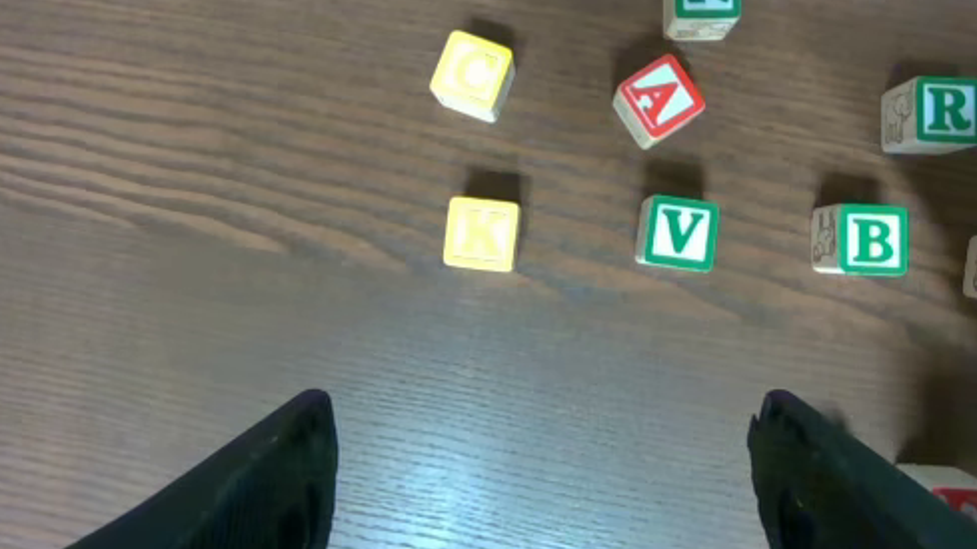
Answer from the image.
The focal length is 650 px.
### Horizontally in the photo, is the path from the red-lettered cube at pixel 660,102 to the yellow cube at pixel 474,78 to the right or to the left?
left

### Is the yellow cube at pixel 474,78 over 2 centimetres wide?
yes

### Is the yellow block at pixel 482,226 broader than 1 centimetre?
yes

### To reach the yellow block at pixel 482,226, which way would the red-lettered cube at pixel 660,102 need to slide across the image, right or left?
left

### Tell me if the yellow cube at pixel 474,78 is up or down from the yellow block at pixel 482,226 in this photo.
up

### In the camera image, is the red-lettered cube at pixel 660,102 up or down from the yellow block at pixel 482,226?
up

